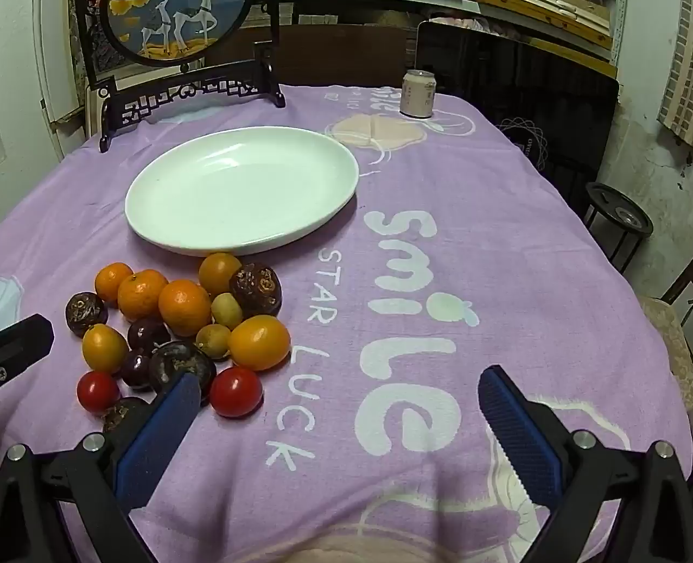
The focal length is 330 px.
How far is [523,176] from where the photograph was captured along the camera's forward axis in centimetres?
40.7

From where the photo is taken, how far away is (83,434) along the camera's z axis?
154 millimetres

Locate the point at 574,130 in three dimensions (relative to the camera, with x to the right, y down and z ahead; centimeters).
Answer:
(102.0, -66.3, 111.4)

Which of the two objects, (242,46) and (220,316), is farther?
(242,46)

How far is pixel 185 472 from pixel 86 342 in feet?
0.365

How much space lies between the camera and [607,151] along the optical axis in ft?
3.726

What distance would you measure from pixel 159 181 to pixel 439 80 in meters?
1.137

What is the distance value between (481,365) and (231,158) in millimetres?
375

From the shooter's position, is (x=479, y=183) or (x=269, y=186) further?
(x=479, y=183)

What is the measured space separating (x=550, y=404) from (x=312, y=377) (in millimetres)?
167

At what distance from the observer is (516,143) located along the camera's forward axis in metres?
1.199

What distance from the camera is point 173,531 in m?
0.126

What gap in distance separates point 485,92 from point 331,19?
0.679 metres

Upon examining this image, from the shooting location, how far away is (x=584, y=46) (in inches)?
36.41

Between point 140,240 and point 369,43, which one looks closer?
point 140,240

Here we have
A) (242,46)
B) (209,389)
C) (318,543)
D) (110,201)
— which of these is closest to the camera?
(318,543)

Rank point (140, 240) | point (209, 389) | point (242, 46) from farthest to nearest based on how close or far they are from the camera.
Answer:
point (242, 46) > point (140, 240) > point (209, 389)

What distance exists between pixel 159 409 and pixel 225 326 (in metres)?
0.145

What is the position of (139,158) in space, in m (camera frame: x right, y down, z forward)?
(-0.326, -0.193, 0.427)

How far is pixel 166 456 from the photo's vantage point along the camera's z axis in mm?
76

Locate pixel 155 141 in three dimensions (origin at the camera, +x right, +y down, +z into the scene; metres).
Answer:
(-0.339, -0.248, 0.485)

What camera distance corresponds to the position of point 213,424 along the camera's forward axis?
179mm

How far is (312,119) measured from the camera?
54.2 cm
